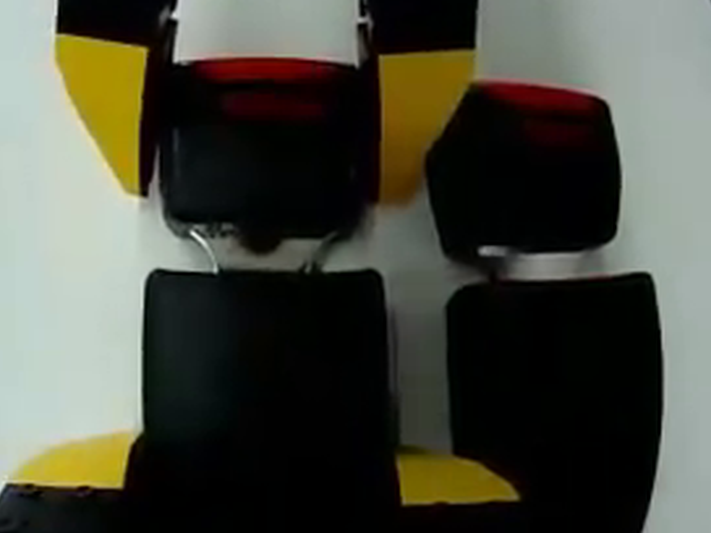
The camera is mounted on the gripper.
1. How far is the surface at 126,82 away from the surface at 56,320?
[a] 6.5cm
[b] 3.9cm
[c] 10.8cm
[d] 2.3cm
a
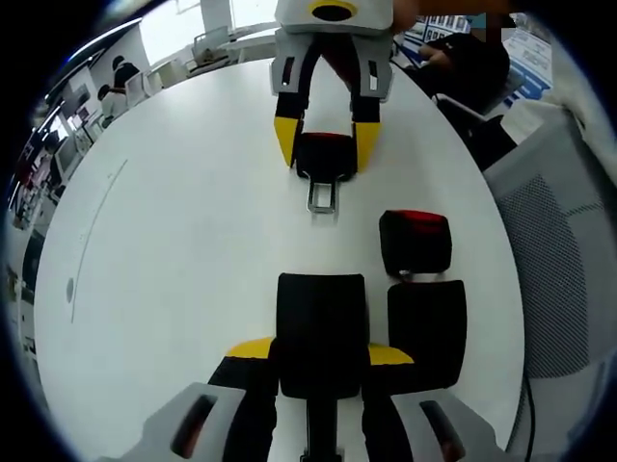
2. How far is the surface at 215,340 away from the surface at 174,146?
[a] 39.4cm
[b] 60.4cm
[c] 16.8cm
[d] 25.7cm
d
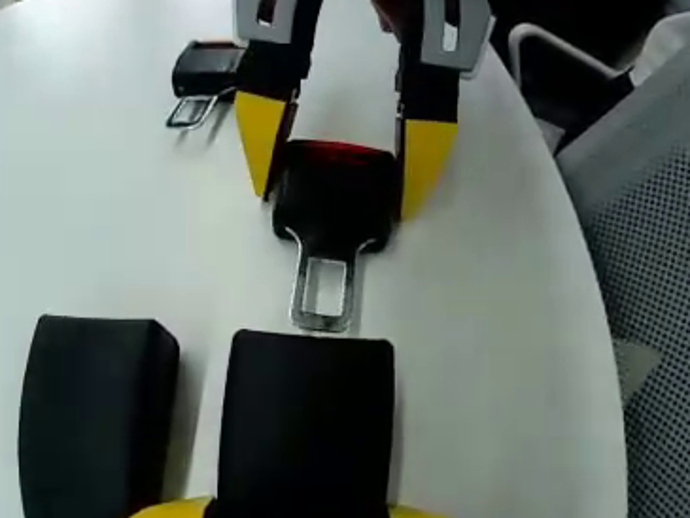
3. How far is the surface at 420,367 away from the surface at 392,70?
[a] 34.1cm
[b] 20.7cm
b
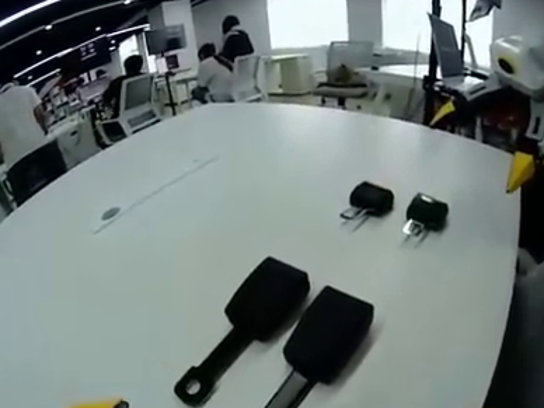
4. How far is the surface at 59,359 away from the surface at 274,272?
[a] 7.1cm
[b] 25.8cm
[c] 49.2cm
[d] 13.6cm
b
